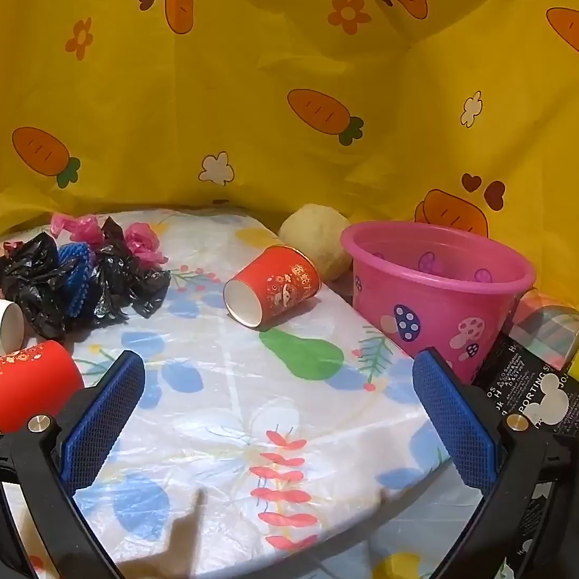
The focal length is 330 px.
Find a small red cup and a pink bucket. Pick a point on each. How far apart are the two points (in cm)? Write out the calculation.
Small red cup: pixel (282, 277), depth ≈ 32.3 cm
Pink bucket: pixel (444, 288), depth ≈ 25.9 cm
Offset across the image ≈ 14.0 cm
Depth offset = 32.3 − 25.9 = 6.4 cm
Distance = √(offset across the image² + depth offset²) = √(14.0² + 6.4²) = 15.4 cm
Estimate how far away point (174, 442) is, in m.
0.191
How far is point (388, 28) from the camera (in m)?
0.505
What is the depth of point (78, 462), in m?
0.059
